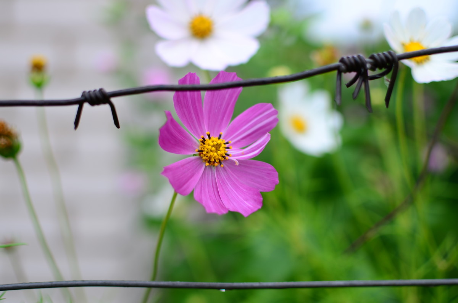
Give me the range from the camera to the pink petal seen at [190, 106]. In cm, please. Just the number.
=> 24.2
What is the distance between the camera and the wire twist knot seen at [363, 75]? In cm, please. Just the number.
=> 24.1
Camera-to-pink flower seen at [219, 148] range? In cm, please. Just the number.
=> 25.6
Quick one: depth of the white petal seen at [236, 48]? In cm, please. Just the number.
=> 30.9
How far is the white flower seen at [308, 119] from where the picture was taken? In cm, please. Just the number.
=> 49.1
I'd like the distance from the camera to point [313, 137]. In cm, please. Just the number.
=> 47.1
Would you say point [286, 91] lies more than 70 cm from where the camera is?
=> No.
